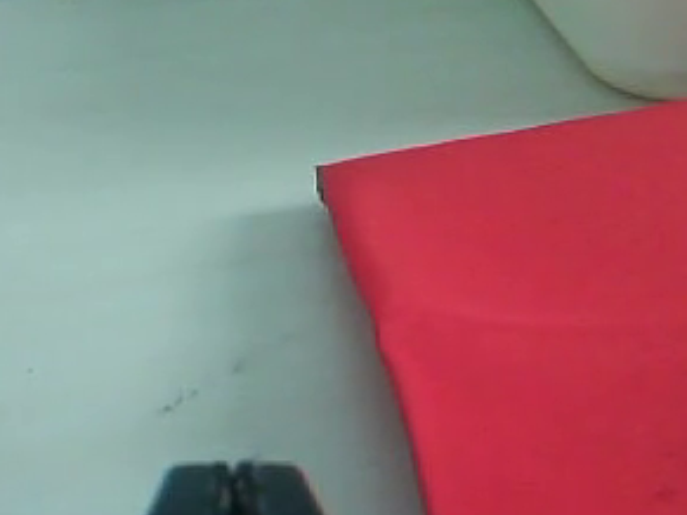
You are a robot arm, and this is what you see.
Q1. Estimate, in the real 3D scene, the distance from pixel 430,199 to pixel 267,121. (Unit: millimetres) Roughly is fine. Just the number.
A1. 118

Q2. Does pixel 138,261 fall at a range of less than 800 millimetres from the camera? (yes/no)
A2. Yes

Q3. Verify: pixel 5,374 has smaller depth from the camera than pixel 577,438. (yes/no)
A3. No

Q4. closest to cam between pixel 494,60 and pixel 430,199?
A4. pixel 430,199

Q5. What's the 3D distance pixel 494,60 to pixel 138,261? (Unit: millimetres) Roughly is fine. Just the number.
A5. 198

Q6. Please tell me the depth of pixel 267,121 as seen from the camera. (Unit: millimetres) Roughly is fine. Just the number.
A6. 508

